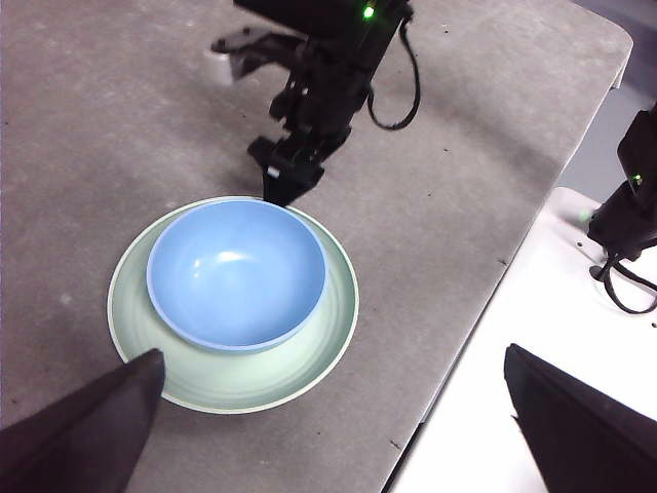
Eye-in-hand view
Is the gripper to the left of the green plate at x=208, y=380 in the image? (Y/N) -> N
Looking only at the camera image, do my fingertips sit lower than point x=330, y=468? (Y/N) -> N.
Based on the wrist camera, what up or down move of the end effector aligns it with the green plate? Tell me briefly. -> Roughly 15.0cm down.
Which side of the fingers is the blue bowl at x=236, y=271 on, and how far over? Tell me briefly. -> 9.2cm left.
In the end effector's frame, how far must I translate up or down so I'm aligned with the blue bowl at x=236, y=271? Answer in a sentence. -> You'd move 9.8cm down.
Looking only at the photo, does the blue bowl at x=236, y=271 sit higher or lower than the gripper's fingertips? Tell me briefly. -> The blue bowl at x=236, y=271 is higher in the photo.
